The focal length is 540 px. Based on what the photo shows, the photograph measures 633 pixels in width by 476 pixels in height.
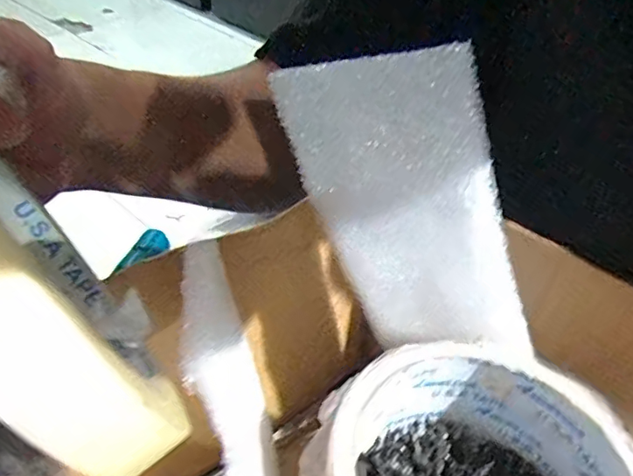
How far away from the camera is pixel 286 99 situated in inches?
7.15

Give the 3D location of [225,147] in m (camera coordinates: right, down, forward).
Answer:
(-0.050, -0.050, 0.298)

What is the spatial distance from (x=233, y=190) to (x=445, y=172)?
18.6 centimetres

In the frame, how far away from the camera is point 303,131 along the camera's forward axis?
0.609ft

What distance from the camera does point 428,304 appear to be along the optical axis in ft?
0.634

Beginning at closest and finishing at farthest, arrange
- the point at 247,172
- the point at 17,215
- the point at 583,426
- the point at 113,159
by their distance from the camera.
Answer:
the point at 17,215 < the point at 583,426 < the point at 113,159 < the point at 247,172

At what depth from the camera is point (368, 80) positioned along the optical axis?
15.5 centimetres

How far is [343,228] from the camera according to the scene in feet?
0.663

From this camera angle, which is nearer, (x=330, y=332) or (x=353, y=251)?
(x=353, y=251)

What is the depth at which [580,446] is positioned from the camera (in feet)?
0.553

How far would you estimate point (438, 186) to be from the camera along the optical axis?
15.8 cm

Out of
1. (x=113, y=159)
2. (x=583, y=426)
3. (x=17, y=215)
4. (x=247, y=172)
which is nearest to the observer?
(x=17, y=215)

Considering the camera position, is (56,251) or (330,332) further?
(330,332)

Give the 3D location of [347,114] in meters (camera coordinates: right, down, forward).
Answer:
(0.010, -0.038, 0.167)

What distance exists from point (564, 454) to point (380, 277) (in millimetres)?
84

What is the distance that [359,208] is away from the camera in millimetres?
189

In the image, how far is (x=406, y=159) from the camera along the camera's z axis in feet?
0.529

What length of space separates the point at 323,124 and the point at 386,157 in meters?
0.025

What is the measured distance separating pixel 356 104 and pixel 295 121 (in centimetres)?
3.0

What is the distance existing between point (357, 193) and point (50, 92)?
0.366 feet

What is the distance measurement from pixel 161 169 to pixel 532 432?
201 millimetres

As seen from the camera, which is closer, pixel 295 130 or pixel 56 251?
pixel 56 251

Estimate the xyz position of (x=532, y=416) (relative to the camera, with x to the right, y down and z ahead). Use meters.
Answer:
(0.071, 0.059, 0.180)
